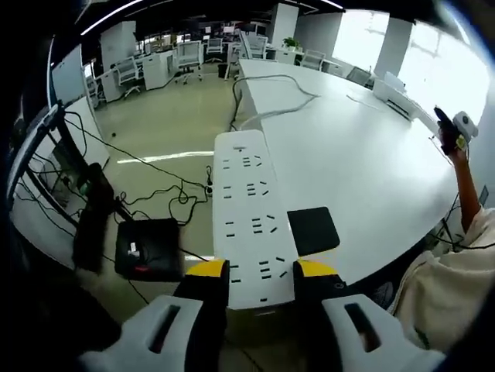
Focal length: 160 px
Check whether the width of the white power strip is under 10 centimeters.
Yes
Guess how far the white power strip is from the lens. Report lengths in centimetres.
14.0
